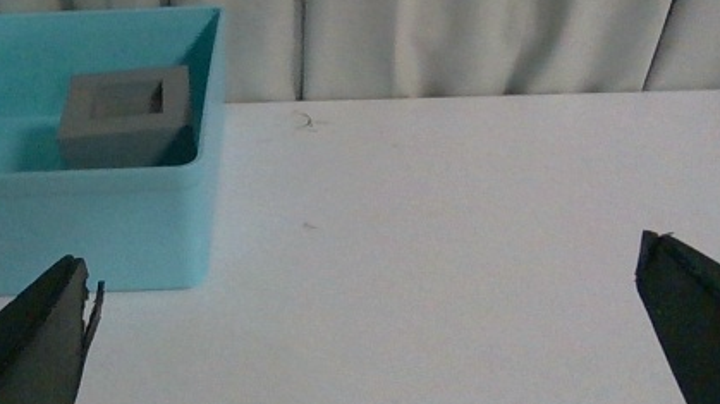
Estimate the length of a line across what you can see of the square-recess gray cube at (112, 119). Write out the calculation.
Physical span ≈ 8.7 cm
Edge pixels: (61, 123), (190, 114)
Span in the image = √((190 − 61)² + (123 − 114)²) = 129 px
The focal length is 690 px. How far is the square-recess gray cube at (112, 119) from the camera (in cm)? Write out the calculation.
Distance from the camera = focal length × physical span ÷ span in the image = 690 × 8.7 ÷ 129 = 46.5 cm
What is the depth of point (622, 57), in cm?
61.2
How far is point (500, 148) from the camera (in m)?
0.565
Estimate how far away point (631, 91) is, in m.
0.632
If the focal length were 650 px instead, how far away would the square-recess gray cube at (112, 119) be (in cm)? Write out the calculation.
Distance from the camera = focal length × physical span ÷ span in the image = 650 × 8.7 ÷ 129 = 43.8 cm
